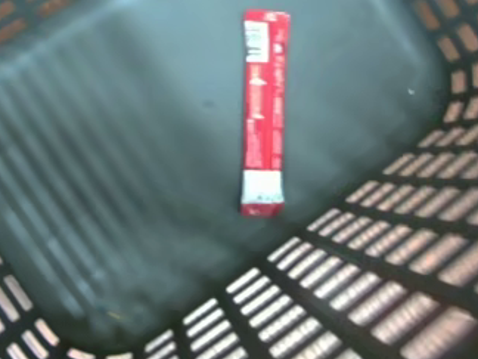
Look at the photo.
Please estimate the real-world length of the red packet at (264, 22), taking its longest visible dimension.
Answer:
Approximately 16.0 centimetres.
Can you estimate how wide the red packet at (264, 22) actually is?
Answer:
Approximately 3.0 centimetres.
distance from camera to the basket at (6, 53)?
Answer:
The depth is 33.9 centimetres.
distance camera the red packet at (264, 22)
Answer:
37.6 centimetres, roughly.
